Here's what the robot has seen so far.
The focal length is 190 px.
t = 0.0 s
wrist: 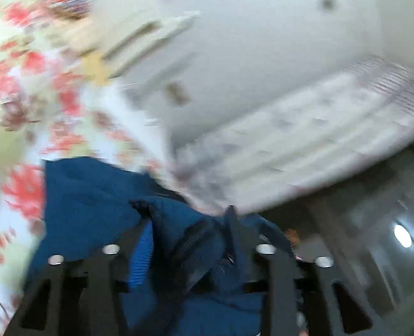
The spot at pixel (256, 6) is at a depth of 82cm.
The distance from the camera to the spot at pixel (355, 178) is 106cm.
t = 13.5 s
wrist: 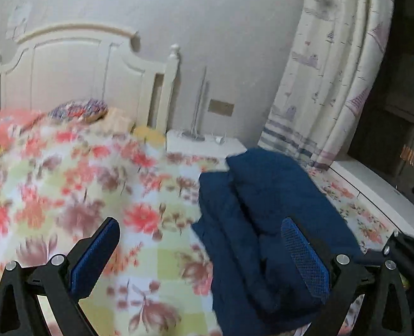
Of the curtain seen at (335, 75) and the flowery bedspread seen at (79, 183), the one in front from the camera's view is the flowery bedspread.
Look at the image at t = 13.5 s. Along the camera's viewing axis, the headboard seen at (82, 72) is 93cm out.
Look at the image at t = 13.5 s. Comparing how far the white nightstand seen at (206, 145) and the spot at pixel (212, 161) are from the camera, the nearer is the spot at pixel (212, 161).
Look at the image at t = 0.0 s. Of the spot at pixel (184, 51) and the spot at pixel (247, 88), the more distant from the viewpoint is the spot at pixel (247, 88).
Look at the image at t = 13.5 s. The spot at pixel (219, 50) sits 110cm from the camera.
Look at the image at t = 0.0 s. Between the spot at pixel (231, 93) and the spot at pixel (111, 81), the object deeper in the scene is the spot at pixel (231, 93).
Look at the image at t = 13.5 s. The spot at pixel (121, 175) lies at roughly 39cm from the camera.
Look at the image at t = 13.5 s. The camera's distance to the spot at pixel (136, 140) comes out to 55cm.
